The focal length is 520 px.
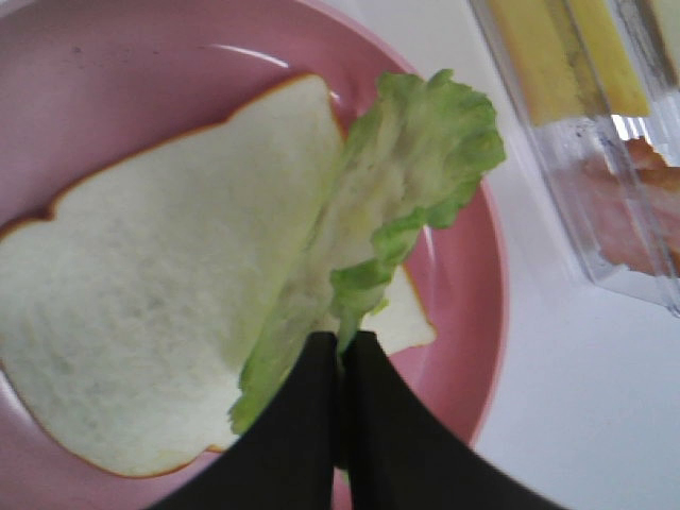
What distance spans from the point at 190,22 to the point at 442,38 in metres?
0.107

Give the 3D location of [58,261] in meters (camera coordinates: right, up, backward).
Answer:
(-0.084, -0.009, -0.160)

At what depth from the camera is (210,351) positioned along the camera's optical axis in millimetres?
171

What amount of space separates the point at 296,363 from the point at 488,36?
18.3 cm

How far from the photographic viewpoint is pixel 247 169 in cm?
17.3

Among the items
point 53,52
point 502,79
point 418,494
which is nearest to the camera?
point 418,494

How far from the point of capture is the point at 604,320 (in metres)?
0.256

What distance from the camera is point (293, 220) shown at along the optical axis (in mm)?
177

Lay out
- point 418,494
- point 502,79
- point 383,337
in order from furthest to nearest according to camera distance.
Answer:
point 502,79 → point 383,337 → point 418,494

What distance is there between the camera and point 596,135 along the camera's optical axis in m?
0.199

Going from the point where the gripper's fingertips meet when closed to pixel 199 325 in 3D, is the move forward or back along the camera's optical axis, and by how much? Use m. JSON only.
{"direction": "forward", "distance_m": 0.049}

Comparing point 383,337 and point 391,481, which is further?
point 383,337

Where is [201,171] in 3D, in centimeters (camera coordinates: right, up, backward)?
(-4.4, 2.0, -17.0)

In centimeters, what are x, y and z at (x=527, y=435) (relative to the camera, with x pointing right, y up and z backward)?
(8.7, -9.3, -24.3)

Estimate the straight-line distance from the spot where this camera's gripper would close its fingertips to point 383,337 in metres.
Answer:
0.073

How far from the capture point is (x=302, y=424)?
8.0 centimetres

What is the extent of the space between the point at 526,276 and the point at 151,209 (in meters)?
0.166

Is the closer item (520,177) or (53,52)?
(53,52)

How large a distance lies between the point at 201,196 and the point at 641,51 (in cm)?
22.3

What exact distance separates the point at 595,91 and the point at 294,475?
175mm

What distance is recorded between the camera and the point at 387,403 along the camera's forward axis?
8.6 centimetres

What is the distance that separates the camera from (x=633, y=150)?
0.240 m

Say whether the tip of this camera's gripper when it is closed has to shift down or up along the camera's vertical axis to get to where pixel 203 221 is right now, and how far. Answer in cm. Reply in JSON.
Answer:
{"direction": "up", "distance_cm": 3.5}

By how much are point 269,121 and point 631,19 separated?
19.3 cm

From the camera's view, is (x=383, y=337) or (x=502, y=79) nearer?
(x=383, y=337)

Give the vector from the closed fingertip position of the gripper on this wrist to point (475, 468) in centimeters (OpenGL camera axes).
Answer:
(1.8, 0.2, 5.3)

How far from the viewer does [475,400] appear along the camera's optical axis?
0.202m
